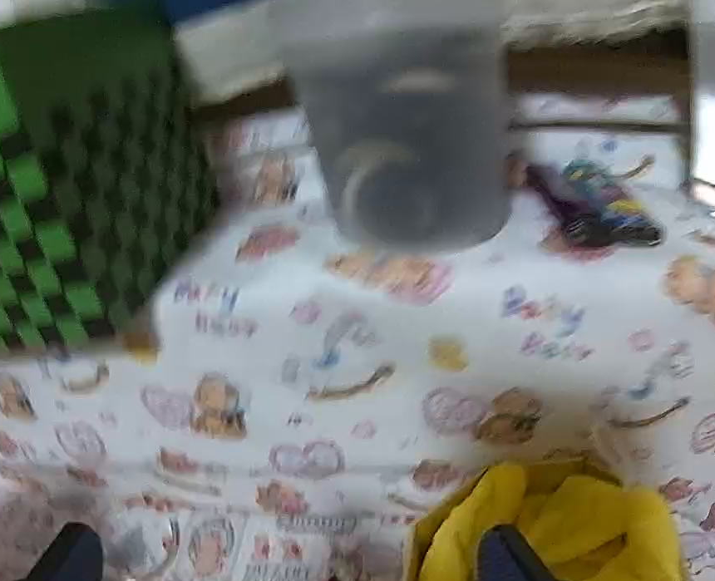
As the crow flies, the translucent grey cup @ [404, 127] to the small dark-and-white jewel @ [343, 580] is 0.208 m.
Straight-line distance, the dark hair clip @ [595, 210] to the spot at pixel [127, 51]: 0.215 m.
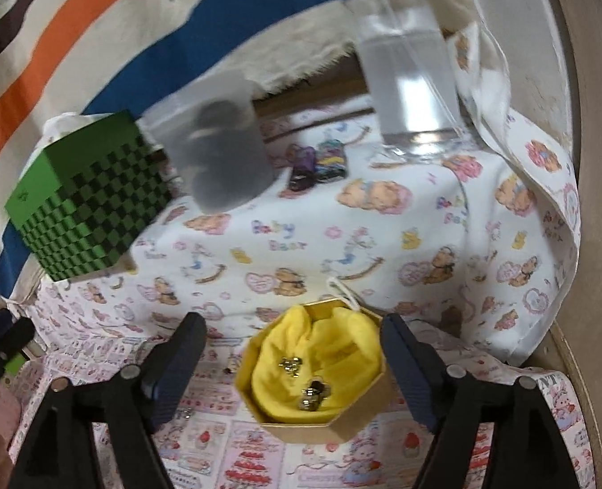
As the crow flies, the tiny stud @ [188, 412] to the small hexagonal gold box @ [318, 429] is 0.153 m.
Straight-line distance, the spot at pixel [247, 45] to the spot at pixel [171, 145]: 0.109 m.
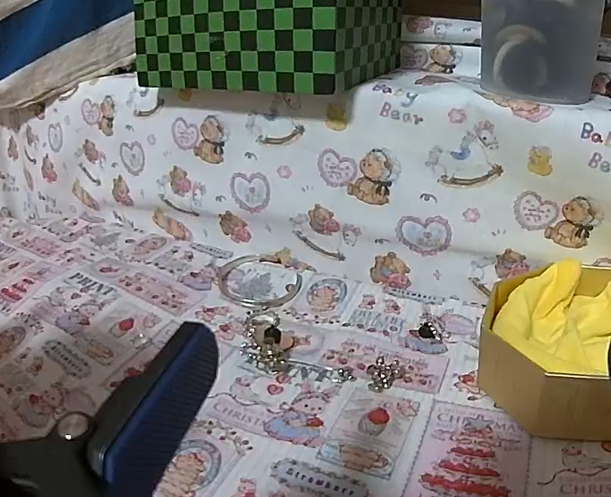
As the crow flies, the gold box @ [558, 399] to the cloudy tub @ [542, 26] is 0.211 m.
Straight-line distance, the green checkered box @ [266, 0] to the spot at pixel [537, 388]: 0.261 m.
